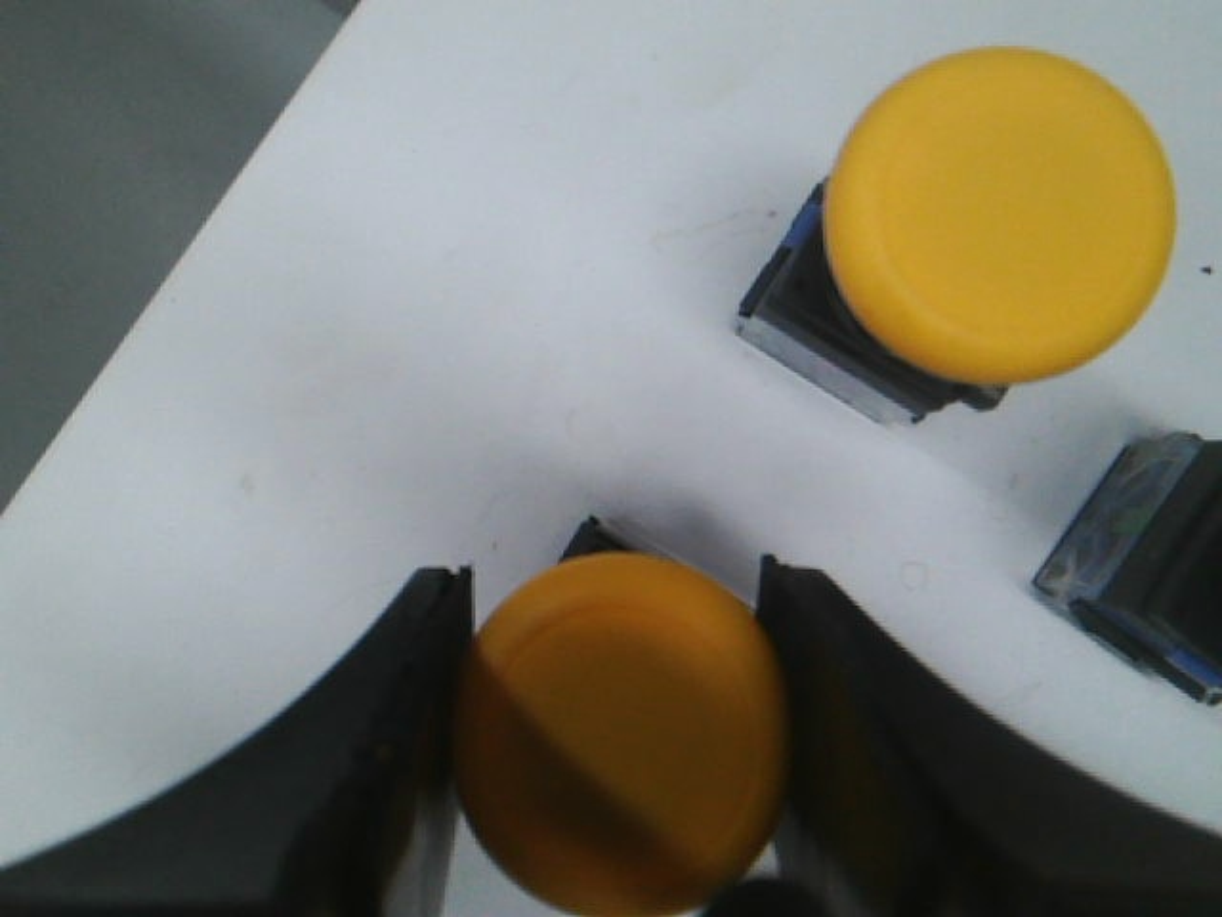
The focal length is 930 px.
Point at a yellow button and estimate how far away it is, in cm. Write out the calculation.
Location: (999, 230)
Endpoints: (825, 215), (1173, 215)
Span in the image = 1173 − 825 = 348 px
Actual span ≈ 3.8 cm
Distance from the camera = focal length × actual span ÷ span in the image = 930 × 3.8 ÷ 348 = 10.2 cm
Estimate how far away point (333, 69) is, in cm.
18.4
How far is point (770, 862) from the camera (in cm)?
14.1
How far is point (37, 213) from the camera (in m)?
0.921
